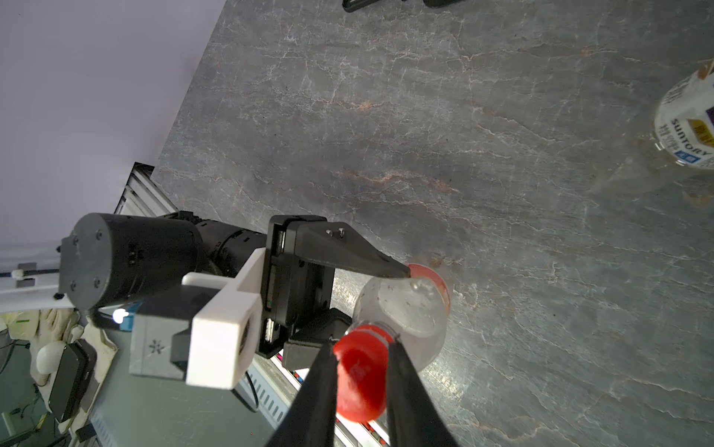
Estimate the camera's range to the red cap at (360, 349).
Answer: ~4.1 in
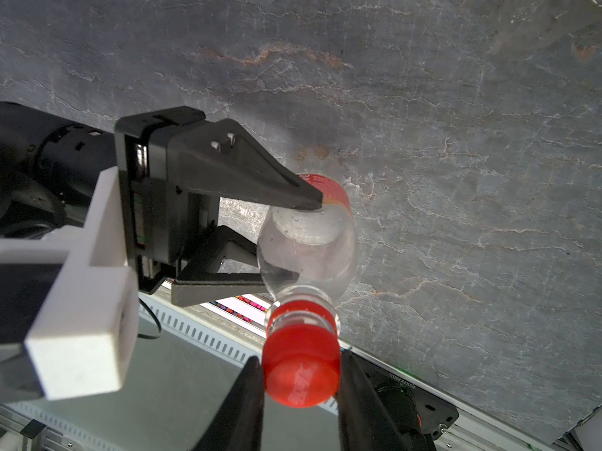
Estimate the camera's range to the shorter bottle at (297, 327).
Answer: ~3.7 in
